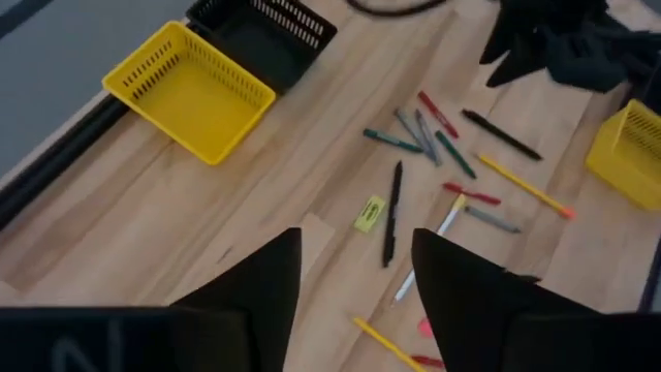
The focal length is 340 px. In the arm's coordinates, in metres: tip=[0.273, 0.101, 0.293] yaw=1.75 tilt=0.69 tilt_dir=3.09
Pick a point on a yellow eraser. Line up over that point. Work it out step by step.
Yellow eraser: at (370, 212)
Going straight down, the gripper lands at: (295, 284)
Gap right in the image: about 0.093 m
Gap up in the image: about 0.091 m
Image right, in the arm's axes = (cos(yaw), sin(yaw)) = (cos(1.75), sin(1.75)) = (-0.178, 0.984)
Image up, in the arm's axes = (-sin(yaw), cos(yaw)) = (-0.984, -0.178)
Move = gap right * image right + gap up * image up = 0.093 * (-0.178, 0.984) + 0.091 * (-0.984, -0.178) = (-0.106, 0.075) m
Target = tip + move = (0.273, 0.101) + (-0.106, 0.075) = (0.167, 0.176) m
Length of the move = sqrt((-0.106)^2 + 0.075^2) = 0.130 m
Lined up before the move (within 0.02 m)? 0.130 >= 0.02, so no
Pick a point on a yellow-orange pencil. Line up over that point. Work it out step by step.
Yellow-orange pencil: at (370, 331)
Going straight down, the gripper lands at: (295, 284)
Gap right in the image: about 0.088 m
Gap up in the image: about -0.052 m
Image right, in the arm's axes = (cos(yaw), sin(yaw)) = (cos(1.75), sin(1.75)) = (-0.178, 0.984)
Image up, in the arm's axes = (-sin(yaw), cos(yaw)) = (-0.984, -0.178)
Move = gap right * image right + gap up * image up = 0.088 * (-0.178, 0.984) + (-0.052) * (-0.984, -0.178) = (0.036, 0.096) m
Target = tip + move = (0.273, 0.101) + (0.036, 0.096) = (0.309, 0.197) m
Length of the move = sqrt(0.036^2 + 0.096^2) = 0.103 m
Lined up before the move (within 0.02 m)? 0.103 >= 0.02, so no
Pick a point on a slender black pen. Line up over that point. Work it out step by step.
Slender black pen: at (388, 246)
Going straight down, the gripper lands at: (295, 284)
Gap right in the image: about 0.115 m
Gap up in the image: about 0.047 m
Image right, in the arm's axes = (cos(yaw), sin(yaw)) = (cos(1.75), sin(1.75)) = (-0.178, 0.984)
Image up, in the arm's axes = (-sin(yaw), cos(yaw)) = (-0.984, -0.178)
Move = gap right * image right + gap up * image up = 0.115 * (-0.178, 0.984) + 0.047 * (-0.984, -0.178) = (-0.067, 0.105) m
Target = tip + move = (0.273, 0.101) + (-0.067, 0.105) = (0.206, 0.206) m
Length of the move = sqrt((-0.067)^2 + 0.105^2) = 0.125 m
Lined up before the move (within 0.02 m)? 0.125 >= 0.02, so no
